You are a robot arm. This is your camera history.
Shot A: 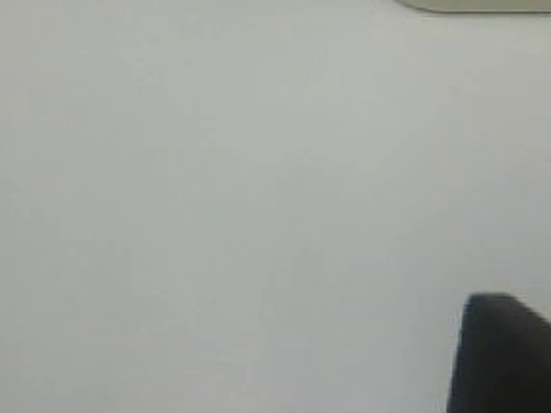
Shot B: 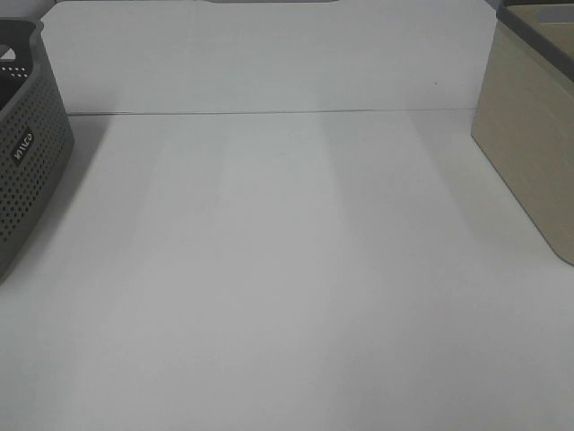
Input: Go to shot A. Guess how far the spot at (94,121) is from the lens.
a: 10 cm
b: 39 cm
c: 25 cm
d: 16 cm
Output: b
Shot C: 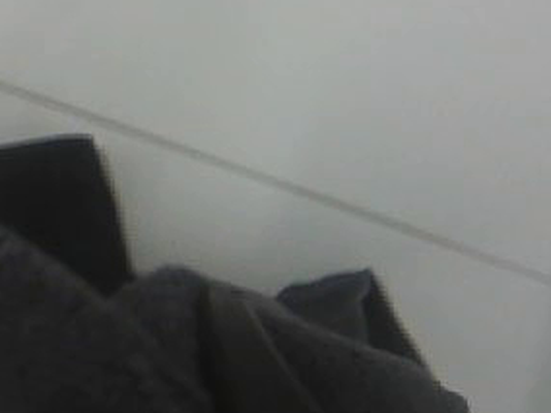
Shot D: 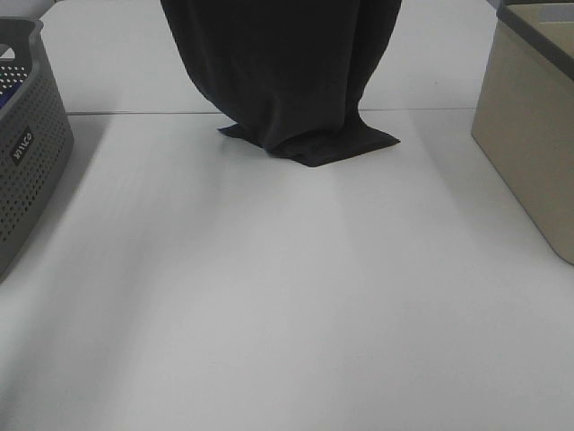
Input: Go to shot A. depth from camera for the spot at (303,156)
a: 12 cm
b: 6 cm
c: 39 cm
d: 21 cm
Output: c
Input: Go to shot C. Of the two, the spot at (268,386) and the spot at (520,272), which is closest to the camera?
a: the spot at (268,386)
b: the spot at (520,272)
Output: a
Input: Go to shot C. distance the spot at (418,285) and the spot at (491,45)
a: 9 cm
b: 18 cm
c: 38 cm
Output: b
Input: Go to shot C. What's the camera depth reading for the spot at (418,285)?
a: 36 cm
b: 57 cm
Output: b
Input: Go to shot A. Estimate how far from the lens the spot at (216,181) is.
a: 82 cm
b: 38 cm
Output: b
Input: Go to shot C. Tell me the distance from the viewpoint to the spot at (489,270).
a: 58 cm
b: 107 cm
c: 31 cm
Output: a
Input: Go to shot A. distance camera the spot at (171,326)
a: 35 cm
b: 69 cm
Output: a
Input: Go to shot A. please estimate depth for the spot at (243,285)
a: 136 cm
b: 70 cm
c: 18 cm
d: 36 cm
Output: d
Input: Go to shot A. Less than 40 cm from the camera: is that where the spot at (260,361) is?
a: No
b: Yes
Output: b
